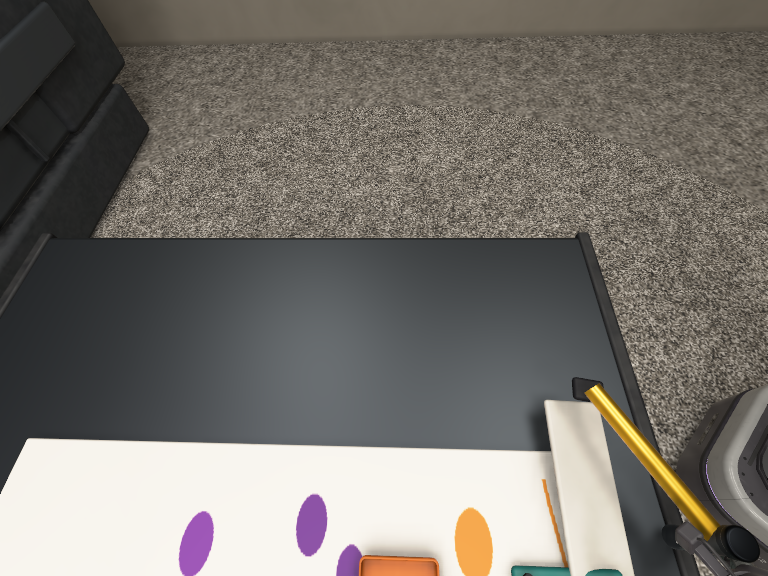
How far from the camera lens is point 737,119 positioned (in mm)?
2150

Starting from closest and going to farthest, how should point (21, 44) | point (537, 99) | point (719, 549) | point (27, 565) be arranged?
1. point (719, 549)
2. point (27, 565)
3. point (21, 44)
4. point (537, 99)

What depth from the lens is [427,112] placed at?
2.289 metres

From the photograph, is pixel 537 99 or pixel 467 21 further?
pixel 467 21

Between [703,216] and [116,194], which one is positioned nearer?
[703,216]

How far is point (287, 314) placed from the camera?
0.754m

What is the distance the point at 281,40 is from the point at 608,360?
3115mm

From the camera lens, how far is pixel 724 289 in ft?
5.206

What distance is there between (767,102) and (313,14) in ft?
9.653

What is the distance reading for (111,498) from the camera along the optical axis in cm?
58.3

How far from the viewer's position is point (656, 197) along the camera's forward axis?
1.867 meters

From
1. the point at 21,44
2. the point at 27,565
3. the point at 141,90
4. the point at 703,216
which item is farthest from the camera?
the point at 141,90

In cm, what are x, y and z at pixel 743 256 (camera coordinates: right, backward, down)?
(161.9, -166.9, -14.2)

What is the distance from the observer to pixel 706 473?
1092 millimetres

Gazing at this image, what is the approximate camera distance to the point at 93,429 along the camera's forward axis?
2.134ft

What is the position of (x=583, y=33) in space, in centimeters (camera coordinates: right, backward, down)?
(144.0, -267.5, -183.7)

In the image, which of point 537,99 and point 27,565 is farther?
point 537,99

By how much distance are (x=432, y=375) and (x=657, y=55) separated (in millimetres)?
3092

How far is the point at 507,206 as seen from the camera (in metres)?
1.872

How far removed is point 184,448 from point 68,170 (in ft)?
5.838

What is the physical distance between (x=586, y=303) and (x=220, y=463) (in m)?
0.732

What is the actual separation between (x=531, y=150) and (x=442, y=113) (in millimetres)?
592

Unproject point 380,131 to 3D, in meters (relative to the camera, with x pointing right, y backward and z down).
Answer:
(-0.021, -2.212, -0.934)
